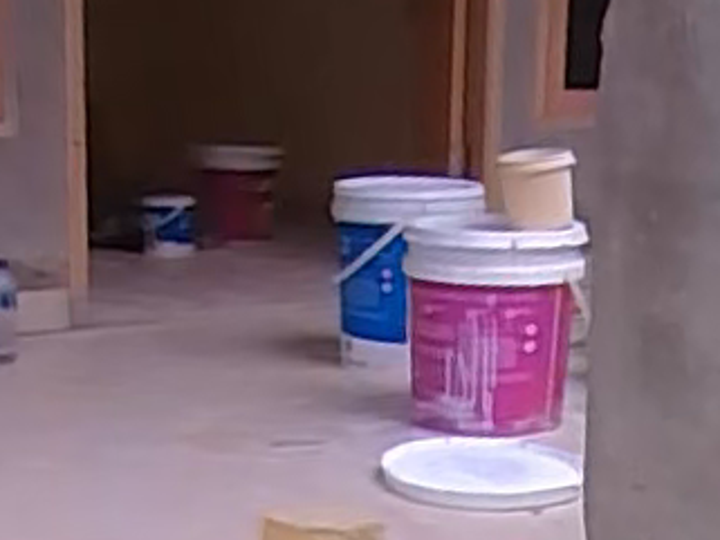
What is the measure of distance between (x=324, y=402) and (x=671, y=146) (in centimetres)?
139.1

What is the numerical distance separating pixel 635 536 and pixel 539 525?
770 mm

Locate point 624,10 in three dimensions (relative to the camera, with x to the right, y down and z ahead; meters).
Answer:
(0.189, -0.185, 1.008)

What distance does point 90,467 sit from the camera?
6.321 ft

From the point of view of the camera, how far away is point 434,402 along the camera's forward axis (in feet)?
6.921

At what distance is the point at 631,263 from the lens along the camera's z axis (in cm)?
99.9

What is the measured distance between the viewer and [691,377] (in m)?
0.944

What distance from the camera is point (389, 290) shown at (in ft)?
7.986

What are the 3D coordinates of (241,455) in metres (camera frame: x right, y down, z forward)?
(-0.179, 0.280, 2.023)

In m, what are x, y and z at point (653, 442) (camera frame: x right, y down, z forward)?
(0.208, 0.123, 0.970)

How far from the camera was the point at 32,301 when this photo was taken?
280.1 cm

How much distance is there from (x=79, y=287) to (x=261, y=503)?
1.253 meters

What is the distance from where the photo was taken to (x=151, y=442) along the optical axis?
204.3 cm

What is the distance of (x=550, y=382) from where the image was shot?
6.855ft

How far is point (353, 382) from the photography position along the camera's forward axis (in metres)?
2.472
